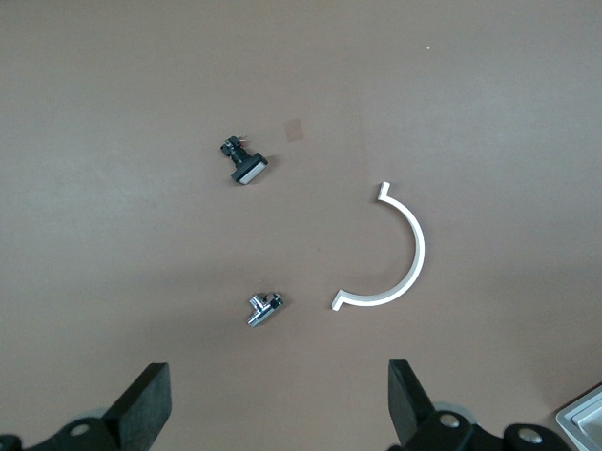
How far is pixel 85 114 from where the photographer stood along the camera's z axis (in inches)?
21.49

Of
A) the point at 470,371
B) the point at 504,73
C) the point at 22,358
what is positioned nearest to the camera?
the point at 504,73

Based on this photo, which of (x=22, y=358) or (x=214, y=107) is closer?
(x=214, y=107)

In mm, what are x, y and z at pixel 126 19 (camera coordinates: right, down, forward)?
(-250, -295, 531)

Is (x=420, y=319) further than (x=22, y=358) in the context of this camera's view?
No

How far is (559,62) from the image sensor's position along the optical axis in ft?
1.614

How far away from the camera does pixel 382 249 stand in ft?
1.735

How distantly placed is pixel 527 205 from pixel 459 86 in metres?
0.190

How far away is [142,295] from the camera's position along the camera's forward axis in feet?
1.839

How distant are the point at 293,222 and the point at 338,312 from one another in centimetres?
14.7

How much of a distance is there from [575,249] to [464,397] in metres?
0.264

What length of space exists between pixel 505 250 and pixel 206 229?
0.429 meters

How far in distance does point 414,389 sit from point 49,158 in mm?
620

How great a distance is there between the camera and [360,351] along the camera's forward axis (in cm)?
54.3

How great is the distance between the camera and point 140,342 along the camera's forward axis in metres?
0.567

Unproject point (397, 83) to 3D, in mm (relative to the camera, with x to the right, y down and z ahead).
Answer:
(133, -196, 510)

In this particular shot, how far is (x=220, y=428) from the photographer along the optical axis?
568mm

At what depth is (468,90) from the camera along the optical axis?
0.503 metres

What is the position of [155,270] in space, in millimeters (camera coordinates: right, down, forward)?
(-220, 68, 556)

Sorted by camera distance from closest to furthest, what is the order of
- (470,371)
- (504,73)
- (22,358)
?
(504,73), (470,371), (22,358)

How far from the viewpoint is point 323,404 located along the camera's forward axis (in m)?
0.554

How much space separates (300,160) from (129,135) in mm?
254

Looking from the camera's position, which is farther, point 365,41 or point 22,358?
point 22,358
